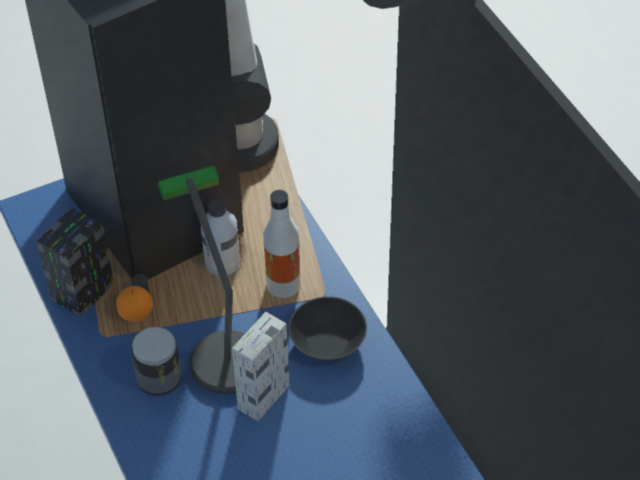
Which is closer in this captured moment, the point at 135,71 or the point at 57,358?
the point at 135,71

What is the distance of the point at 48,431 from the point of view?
3461 millimetres

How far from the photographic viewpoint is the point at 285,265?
2.450 meters

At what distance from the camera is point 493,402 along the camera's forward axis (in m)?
3.101

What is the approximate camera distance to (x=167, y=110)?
7.504ft

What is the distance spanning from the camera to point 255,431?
2.344 meters

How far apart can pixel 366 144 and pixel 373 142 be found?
21 millimetres

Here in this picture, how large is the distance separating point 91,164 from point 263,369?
46.8cm

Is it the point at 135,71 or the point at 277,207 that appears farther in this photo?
the point at 277,207

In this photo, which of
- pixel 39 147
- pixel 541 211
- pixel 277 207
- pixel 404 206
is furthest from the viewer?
pixel 39 147

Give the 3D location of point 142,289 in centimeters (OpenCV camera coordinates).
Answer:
(-30.2, 8.4, 246.9)

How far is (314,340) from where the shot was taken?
245.4 centimetres

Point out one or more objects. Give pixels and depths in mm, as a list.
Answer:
- box (261, 366): 2264 mm
- jar (156, 361): 2315 mm

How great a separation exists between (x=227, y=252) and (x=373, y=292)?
1254 millimetres

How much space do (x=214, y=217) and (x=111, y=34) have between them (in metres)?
0.452

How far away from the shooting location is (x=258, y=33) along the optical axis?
435.7cm

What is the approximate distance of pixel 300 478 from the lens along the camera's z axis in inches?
90.03

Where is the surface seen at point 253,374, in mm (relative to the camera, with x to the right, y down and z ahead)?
(-103, 209, 2254)
